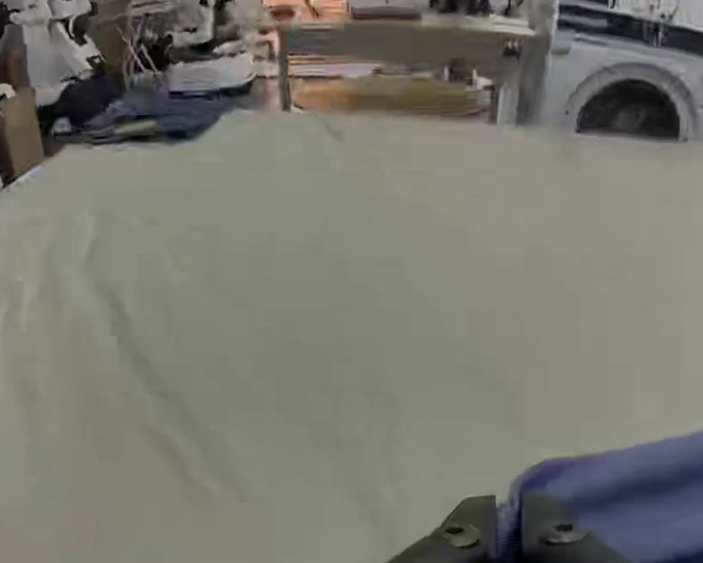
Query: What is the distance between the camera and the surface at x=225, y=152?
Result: That's 32.2 inches.
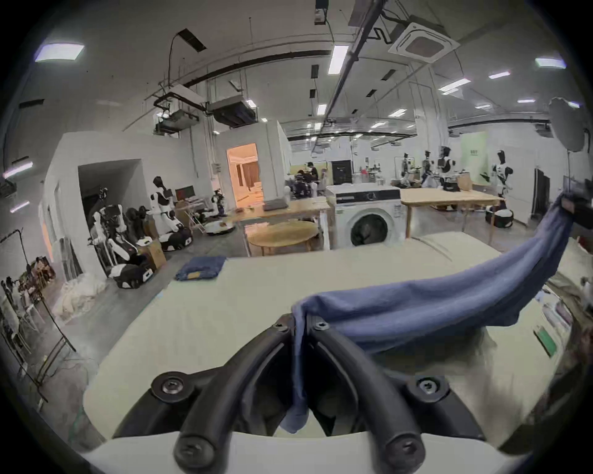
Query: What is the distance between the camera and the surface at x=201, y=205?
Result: That's 162.1 inches.
